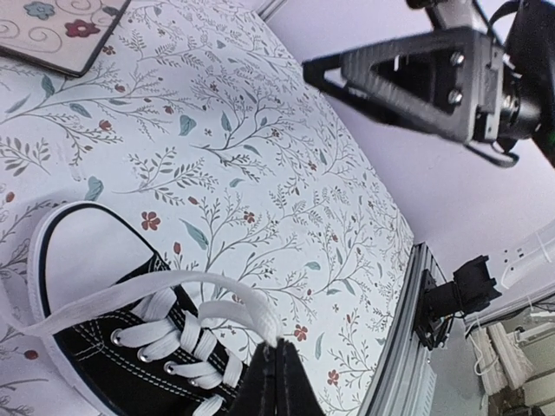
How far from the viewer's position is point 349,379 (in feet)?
0.90

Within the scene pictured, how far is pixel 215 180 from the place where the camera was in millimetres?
281

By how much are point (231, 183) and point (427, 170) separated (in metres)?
0.52

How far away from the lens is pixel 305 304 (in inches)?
11.21

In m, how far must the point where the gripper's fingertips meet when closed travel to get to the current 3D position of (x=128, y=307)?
0.08

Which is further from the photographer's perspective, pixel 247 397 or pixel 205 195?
pixel 205 195

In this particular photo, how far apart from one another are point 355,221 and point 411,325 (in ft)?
0.66

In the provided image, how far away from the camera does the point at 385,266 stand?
17.80 inches

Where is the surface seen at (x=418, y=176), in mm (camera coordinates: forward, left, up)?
(637, -337, 64)

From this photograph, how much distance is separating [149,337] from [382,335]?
0.33 m

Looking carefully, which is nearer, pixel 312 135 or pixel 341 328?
pixel 341 328

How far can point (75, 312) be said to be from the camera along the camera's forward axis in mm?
112

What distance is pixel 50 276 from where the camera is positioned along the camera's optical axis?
0.11 m

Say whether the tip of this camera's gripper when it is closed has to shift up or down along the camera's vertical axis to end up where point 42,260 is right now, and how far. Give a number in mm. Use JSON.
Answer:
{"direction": "up", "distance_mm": 24}

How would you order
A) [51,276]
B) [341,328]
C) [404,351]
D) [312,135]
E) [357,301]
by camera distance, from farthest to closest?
[312,135] > [404,351] > [357,301] > [341,328] > [51,276]

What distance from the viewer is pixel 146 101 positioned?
10.33 inches

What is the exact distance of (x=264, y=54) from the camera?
1.750 ft

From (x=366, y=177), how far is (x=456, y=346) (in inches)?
17.98

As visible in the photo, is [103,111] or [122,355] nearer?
[122,355]

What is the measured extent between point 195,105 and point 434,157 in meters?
0.54

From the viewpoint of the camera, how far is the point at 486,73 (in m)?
0.12

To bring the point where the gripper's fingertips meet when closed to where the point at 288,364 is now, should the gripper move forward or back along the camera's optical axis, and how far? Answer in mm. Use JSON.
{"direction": "back", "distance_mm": 18}

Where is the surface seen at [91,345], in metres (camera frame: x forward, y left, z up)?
(0.115, 0.090, -0.070)

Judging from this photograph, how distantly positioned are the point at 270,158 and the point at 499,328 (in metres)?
0.85

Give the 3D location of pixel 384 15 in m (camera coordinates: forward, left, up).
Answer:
(0.558, -0.254, 0.437)

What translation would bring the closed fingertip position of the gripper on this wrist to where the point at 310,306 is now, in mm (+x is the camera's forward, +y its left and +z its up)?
(194, -35, -53)

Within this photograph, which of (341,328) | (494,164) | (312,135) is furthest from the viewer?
(494,164)
